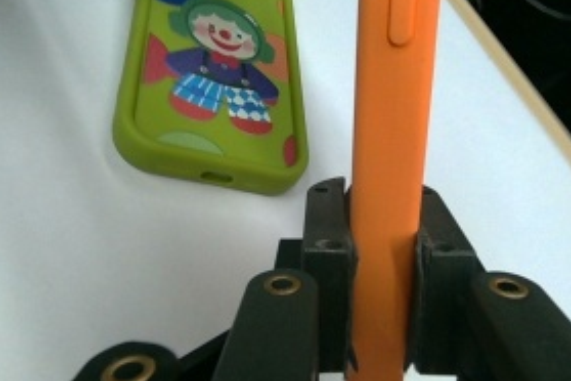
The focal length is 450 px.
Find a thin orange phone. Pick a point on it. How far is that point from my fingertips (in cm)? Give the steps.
Where the fingertips would meet: pixel (360, 208), depth ≈ 11.2 cm
Thin orange phone: pixel (387, 142), depth ≈ 7.5 cm
Ahead = object depth − fingertip depth = 7.5 − 11.2 = -3.7 cm
Right of the fingertips ≈ 0.2 cm
Down from the fingertips ≈ -1.3 cm
Straight-line distance = √(ahead² + right² + down²) = √((-3.7)² + 0.2² + (-1.3)²) = 3.9 cm
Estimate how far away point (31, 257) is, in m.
0.13
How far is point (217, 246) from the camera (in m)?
0.16
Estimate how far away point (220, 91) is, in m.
0.18
